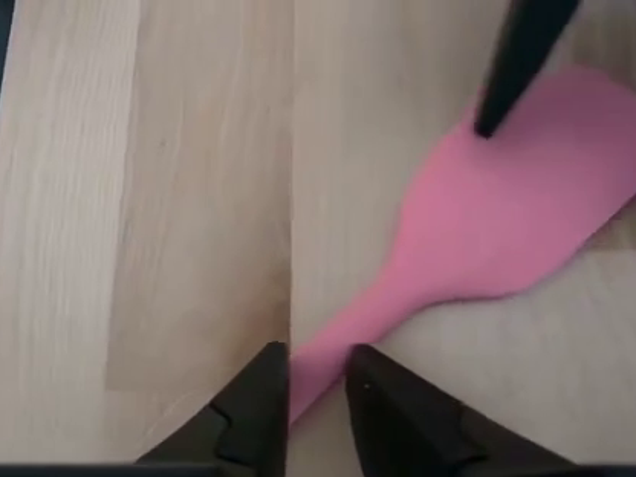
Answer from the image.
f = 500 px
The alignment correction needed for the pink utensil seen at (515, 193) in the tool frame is 4.0 centimeters right and 3.7 centimeters up.
